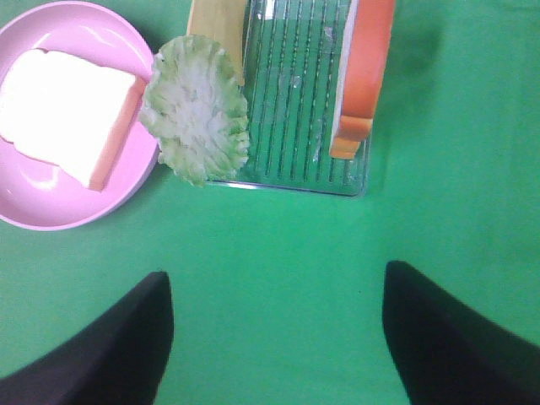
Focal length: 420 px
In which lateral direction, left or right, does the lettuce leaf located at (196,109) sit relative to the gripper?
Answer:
left
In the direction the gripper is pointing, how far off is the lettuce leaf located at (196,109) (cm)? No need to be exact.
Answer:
20 cm
